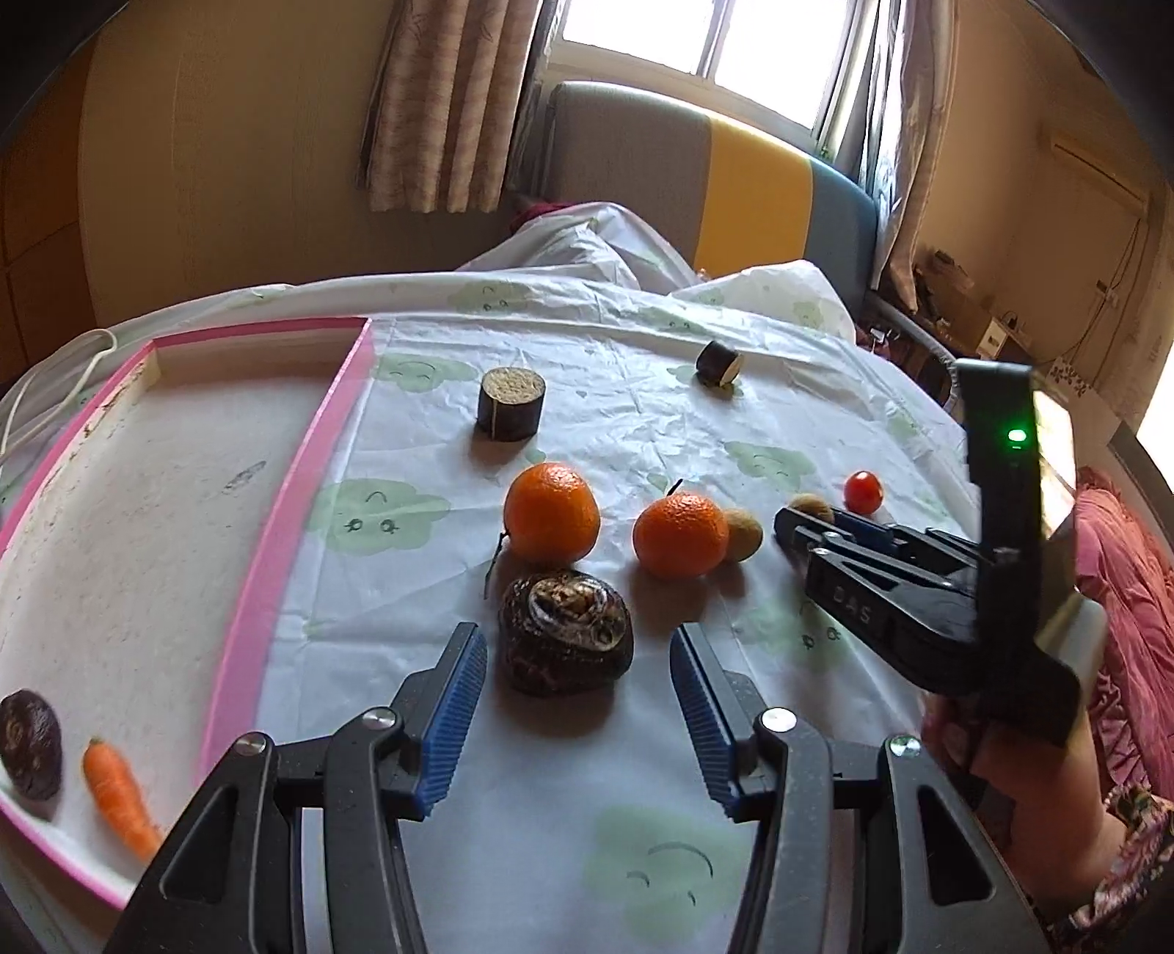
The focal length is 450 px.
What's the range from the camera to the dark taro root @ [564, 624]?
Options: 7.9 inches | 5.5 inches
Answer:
5.5 inches
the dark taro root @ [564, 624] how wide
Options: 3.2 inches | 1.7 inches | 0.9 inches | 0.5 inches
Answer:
1.7 inches
